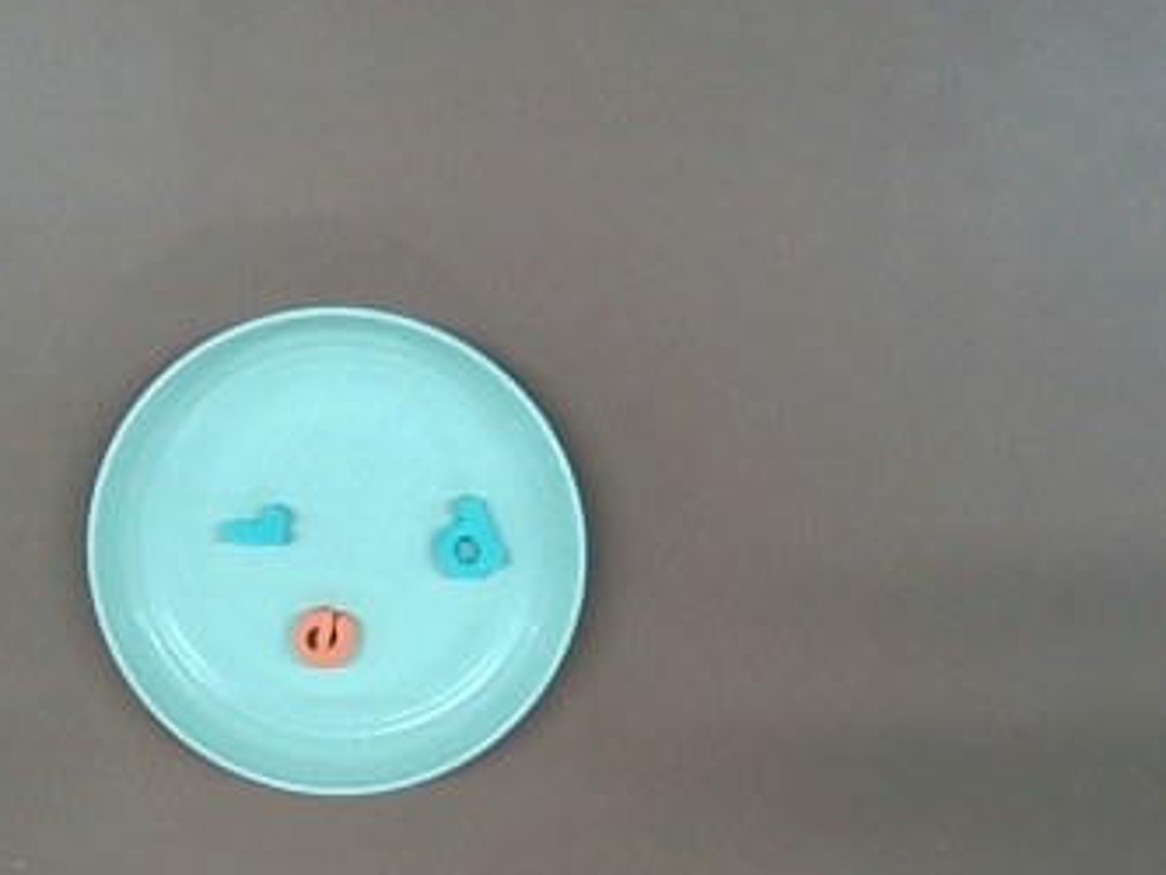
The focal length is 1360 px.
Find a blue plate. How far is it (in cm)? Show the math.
Pixel: (334, 519)
Opposite edges: (89, 551), (586, 551)
Size in the image = 586 − 89 = 497 px
Real size ≈ 19.9 cm
Depth = focal length × real size / size in the image = 1360 × 19.9 / 497 = 54.5 cm
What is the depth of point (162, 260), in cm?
54.7
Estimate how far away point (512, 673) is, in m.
0.554
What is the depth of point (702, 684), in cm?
57.0
